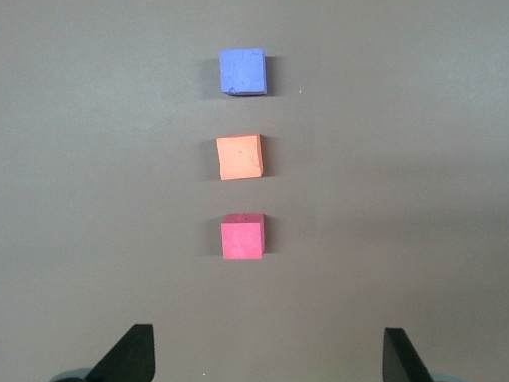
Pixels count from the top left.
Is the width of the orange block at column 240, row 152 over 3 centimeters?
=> Yes.
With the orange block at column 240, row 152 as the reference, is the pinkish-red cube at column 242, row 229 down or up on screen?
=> Down.
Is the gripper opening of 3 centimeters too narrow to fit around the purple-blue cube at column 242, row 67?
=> Yes.
